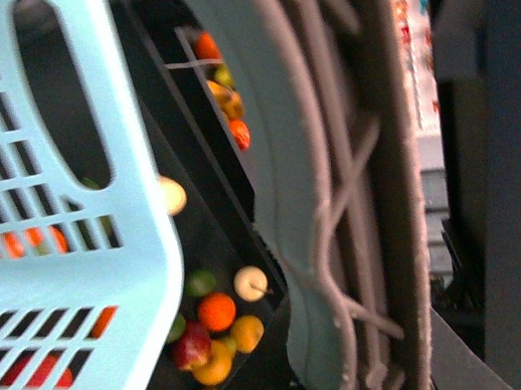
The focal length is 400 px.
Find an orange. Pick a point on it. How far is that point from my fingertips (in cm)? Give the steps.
Where the fingertips would meet: pixel (341, 260), depth ≈ 10.2 cm
Orange: pixel (216, 312), depth ≈ 85.5 cm
Ahead = object depth − fingertip depth = 85.5 − 10.2 = 75.3 cm
Right of the fingertips ≈ -20.0 cm
Down from the fingertips ≈ 27.0 cm
Distance = √(ahead² + right² + down²) = √(75.3² + (-20.0)² + 27.0²) = 82.5 cm
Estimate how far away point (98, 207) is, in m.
0.237
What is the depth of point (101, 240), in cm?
24.3
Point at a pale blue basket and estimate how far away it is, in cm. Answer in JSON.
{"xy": [43, 295], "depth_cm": 24.6}
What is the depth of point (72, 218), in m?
0.234
